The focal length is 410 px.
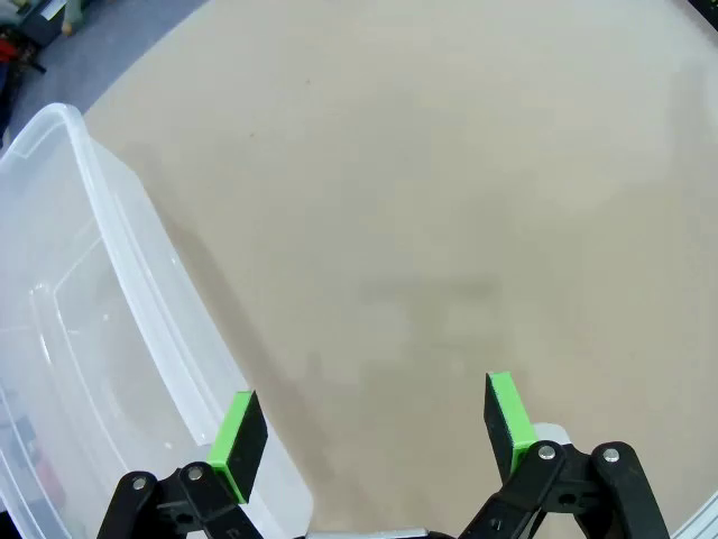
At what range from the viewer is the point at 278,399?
9.90 inches

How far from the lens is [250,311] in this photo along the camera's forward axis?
261mm

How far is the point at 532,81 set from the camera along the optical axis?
0.247m

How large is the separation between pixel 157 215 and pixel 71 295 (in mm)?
117

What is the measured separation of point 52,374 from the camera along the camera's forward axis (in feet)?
0.951

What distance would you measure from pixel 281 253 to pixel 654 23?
1.213 ft

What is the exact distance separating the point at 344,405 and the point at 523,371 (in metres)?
0.112

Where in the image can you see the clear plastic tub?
(100, 337)

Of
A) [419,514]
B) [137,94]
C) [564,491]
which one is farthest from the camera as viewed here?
[137,94]

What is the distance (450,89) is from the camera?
0.256 metres

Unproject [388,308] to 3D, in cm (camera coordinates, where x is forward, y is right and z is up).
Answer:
(24.7, 1.8, -2.0)

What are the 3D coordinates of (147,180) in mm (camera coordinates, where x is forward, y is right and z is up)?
(290, -169, 76)

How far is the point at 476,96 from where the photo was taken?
253 mm

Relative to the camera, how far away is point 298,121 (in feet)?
0.893

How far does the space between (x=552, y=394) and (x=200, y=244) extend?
10.06 inches

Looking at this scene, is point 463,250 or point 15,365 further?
point 15,365

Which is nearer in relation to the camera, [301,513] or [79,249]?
[301,513]

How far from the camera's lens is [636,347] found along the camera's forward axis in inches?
8.51
